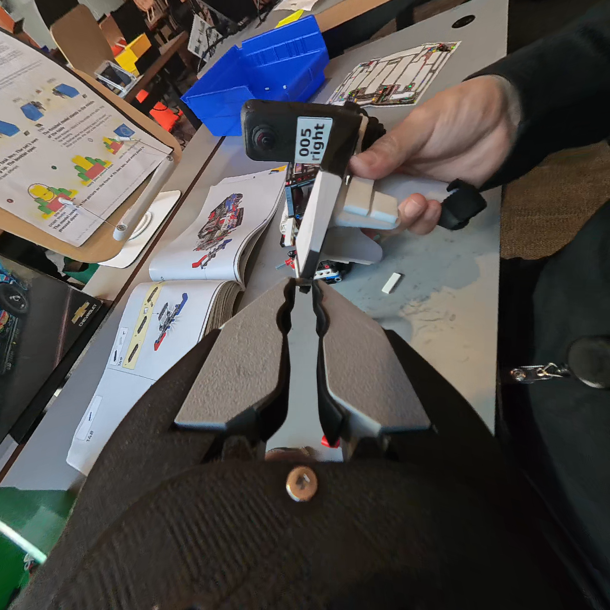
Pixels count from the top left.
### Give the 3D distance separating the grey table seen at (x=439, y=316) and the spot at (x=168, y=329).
12.3 in.

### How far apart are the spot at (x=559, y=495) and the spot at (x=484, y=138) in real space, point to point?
9.8 in.

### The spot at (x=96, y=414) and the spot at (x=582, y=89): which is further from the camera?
The spot at (x=96, y=414).

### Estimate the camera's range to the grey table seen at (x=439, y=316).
9.2 in.

